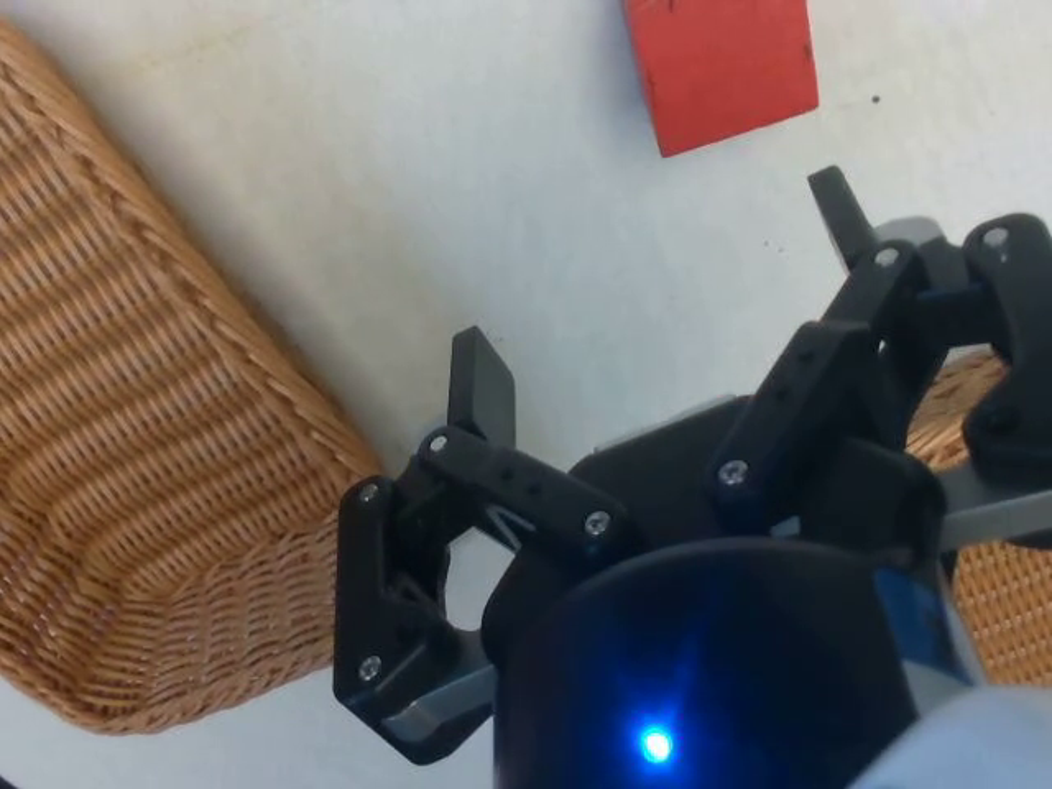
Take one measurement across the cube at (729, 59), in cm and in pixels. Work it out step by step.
Actual size ≈ 5.0 cm
Endpoints: (641, 80), (811, 40)
Apparent size = √((811 − 641)² + (80 − 40)²) = 175 px
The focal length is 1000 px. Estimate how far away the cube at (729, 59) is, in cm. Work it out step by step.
Distance from the camera = focal length × actual size / apparent size = 1000 × 5.0 / 175 = 28.6 cm
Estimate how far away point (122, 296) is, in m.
0.381
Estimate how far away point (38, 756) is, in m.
0.569
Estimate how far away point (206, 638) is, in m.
0.457
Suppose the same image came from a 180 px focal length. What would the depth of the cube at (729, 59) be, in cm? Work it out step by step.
Distance from the camera = focal length × actual size / apparent size = 180 × 5.0 / 175 = 5.1 cm
